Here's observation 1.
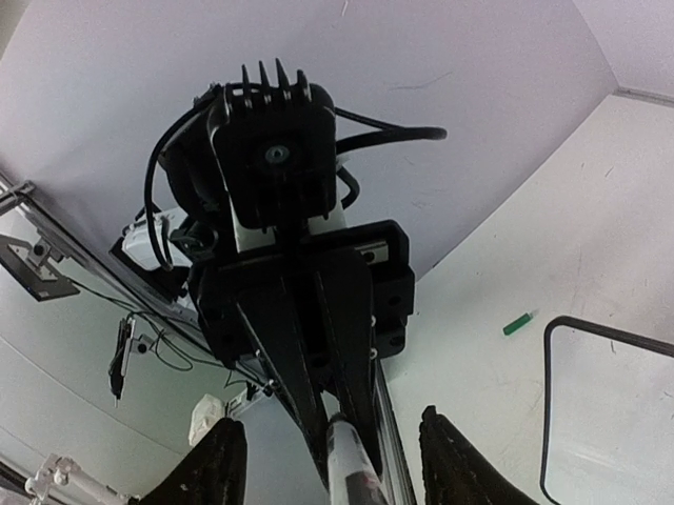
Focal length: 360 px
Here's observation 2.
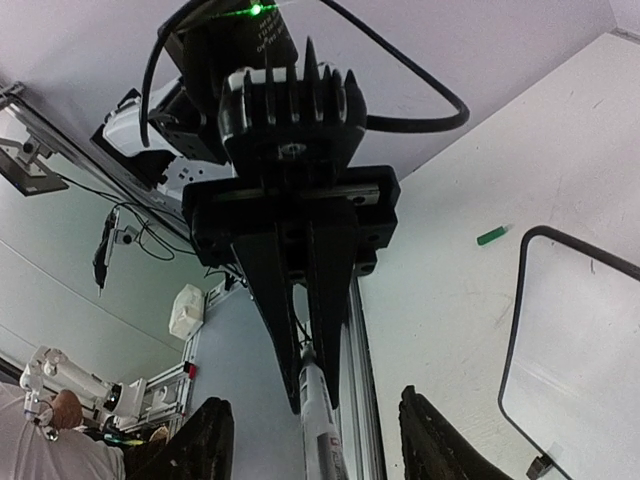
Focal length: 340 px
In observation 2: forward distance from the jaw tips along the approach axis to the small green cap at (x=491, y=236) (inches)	13
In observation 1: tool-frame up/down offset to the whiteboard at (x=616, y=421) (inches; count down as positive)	3
